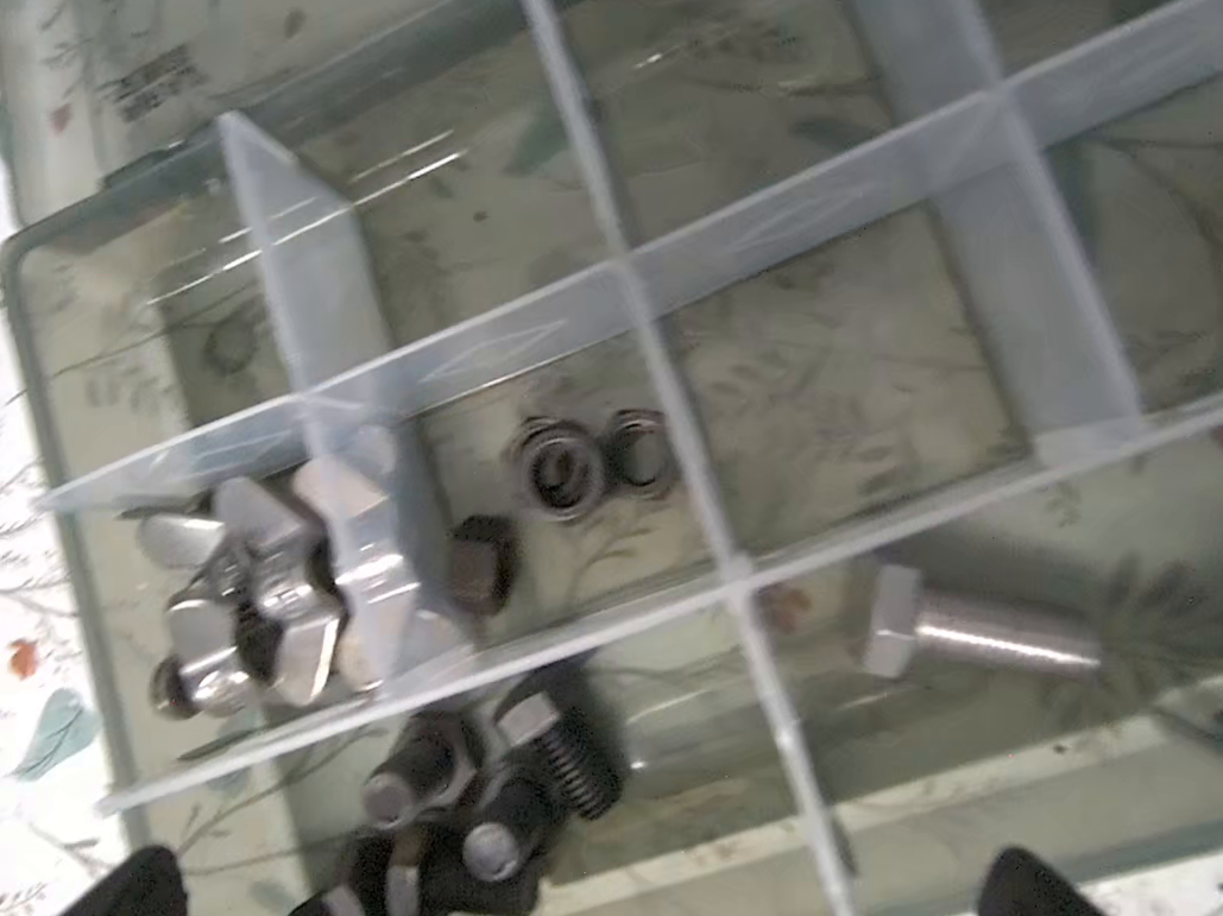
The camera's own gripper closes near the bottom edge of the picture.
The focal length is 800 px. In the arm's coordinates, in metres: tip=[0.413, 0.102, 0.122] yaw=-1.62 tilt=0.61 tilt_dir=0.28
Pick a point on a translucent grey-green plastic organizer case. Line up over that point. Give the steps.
Translucent grey-green plastic organizer case: at (882, 297)
Going straight down, the gripper lands at: (675, 696)
Error right in the picture ≈ 0.053 m
Error up in the picture ≈ 0.093 m
Picture right, in the arm's axes = (cos(yaw), sin(yaw)) = (cos(-1.62), sin(-1.62)) = (-0.049, -0.999)
Picture up, in the arm's axes = (-sin(yaw), cos(yaw)) = (0.999, -0.049)
Move = error right × picture right + error up × picture up = 0.053 × (-0.049, -0.999) + 0.093 × (0.999, -0.049) = (0.090, -0.058) m
New position = tip + move = (0.413, 0.102) + (0.090, -0.058) = (0.503, 0.044) m
Distance to move = √(0.090² + (-0.058)²) = 0.107 m
Lined up to begin with (within 0.02 m)? 0.107 ≥ 0.02, so no
